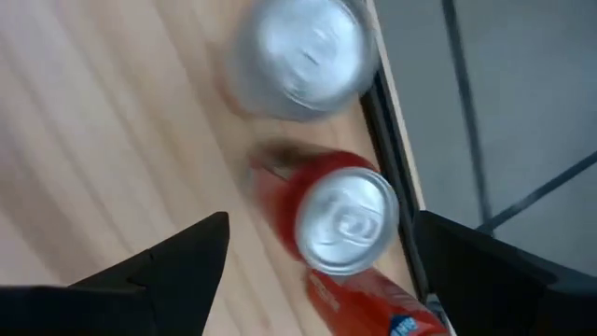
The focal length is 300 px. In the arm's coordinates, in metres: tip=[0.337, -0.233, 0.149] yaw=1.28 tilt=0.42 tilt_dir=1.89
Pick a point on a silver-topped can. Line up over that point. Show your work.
Silver-topped can: at (301, 62)
Spot straight below the gripper: (284, 194)
Gap right in the picture: about 0.001 m
Gap up in the picture: about 0.061 m
Picture right, in the arm's axes = (cos(yaw), sin(yaw)) = (cos(1.28), sin(1.28)) = (0.287, 0.958)
Picture up, in the arm's axes = (-sin(yaw), cos(yaw)) = (-0.958, 0.287)
Move = gap right * picture right + gap up * picture up = 0.001 * (0.287, 0.958) + 0.061 * (-0.958, 0.287) = (-0.058, 0.018) m
Target = tip + move = (0.337, -0.233) + (-0.058, 0.018) = (0.279, -0.215) m
Length of the move = sqrt((-0.058)^2 + 0.018^2) = 0.061 m
Lined up already (within 0.02 m)? 0.061 >= 0.02, so no
